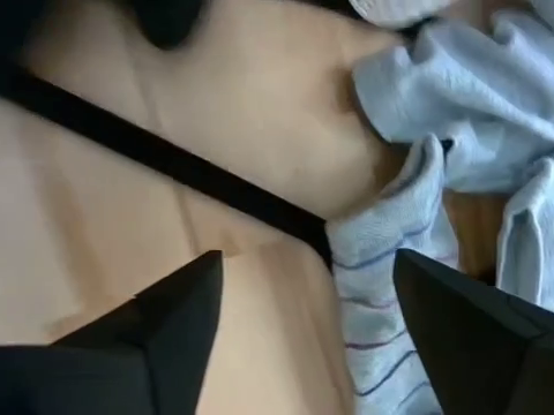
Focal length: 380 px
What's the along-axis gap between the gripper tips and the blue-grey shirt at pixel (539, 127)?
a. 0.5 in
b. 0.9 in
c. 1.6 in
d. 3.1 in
d. 3.1 in
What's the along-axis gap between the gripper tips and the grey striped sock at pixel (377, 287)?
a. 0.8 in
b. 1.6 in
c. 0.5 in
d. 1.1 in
b. 1.6 in
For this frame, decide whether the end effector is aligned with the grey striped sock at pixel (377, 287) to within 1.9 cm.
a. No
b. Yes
a. No
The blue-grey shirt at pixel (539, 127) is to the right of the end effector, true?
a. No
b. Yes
b. Yes
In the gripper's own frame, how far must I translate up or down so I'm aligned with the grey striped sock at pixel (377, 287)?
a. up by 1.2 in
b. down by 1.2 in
b. down by 1.2 in
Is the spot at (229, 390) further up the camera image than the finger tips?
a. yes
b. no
b. no
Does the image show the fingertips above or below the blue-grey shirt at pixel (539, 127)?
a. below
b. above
a. below
